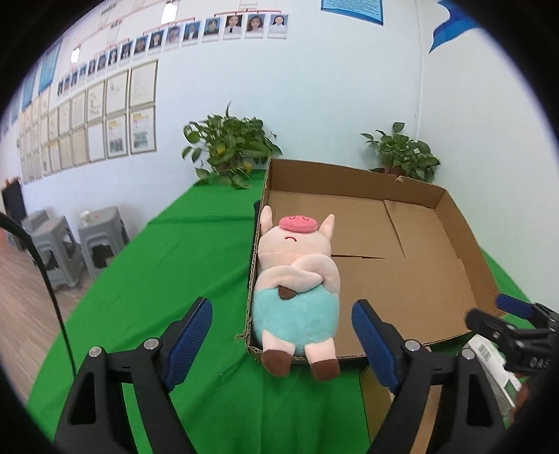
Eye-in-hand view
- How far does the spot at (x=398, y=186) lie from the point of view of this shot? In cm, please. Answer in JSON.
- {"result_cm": 42.6}
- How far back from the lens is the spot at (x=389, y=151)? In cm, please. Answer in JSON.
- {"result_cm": 94.5}
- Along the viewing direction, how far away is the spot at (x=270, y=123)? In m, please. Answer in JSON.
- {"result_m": 1.077}
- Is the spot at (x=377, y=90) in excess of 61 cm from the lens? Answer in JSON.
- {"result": true}
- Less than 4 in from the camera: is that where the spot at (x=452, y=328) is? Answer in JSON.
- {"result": false}
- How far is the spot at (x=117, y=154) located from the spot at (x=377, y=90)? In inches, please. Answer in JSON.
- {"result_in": 71.4}
